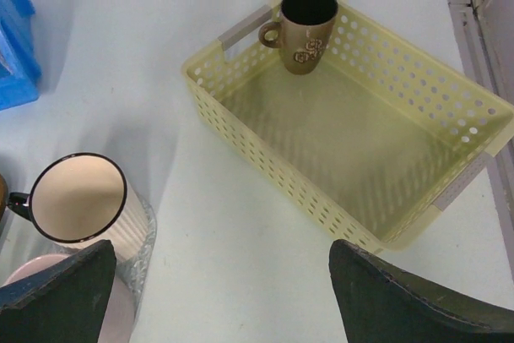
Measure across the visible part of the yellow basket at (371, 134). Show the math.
Physical size ~ 21.3 cm
Opposite edges: (275, 183), (402, 39)
Size in the image = sqrt((402 - 275)**2 + (183 - 39)**2) = 192 px
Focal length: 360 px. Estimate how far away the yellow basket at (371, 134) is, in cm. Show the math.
Depth = focal length * physical size / size in the image = 360 * 21.3 / 192 = 39.9 cm
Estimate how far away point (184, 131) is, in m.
0.463
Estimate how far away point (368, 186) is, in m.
0.414
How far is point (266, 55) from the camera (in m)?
0.477
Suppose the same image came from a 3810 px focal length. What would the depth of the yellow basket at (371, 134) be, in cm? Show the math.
Depth = focal length * physical size / size in the image = 3810 * 21.3 / 192 = 422.7 cm
